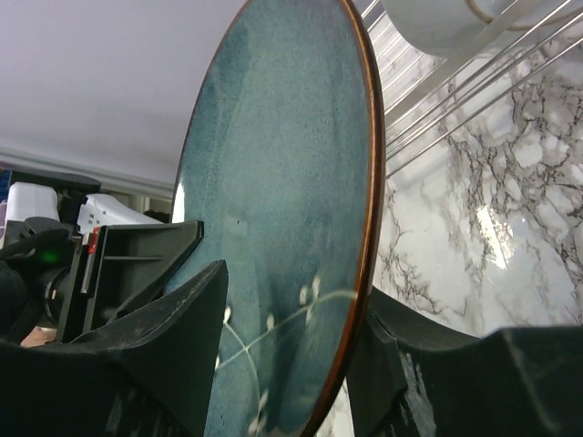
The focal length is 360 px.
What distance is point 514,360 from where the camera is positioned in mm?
32

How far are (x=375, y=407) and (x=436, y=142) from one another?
1.133 ft

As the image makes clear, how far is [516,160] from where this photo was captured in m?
0.32

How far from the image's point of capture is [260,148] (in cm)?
17.4

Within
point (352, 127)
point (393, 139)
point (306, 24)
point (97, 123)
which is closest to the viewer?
point (352, 127)

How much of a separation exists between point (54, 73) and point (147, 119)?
0.16 metres

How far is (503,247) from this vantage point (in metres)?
0.31

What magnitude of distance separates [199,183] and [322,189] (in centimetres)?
13.9

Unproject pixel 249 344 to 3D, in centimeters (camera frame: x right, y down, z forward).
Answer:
(-1.9, 5.4, 15.5)

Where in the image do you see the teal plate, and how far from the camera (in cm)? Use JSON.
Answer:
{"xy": [282, 183], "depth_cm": 15.2}

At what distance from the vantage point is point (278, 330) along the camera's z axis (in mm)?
134

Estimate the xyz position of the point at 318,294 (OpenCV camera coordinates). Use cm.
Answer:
(0.7, 2.3, 10.9)

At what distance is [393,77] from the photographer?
0.46 metres

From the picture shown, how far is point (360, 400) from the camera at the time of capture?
0.09 m

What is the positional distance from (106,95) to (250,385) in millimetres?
627

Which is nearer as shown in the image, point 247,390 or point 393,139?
point 247,390

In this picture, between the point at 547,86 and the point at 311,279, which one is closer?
the point at 311,279

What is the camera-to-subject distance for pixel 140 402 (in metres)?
0.07
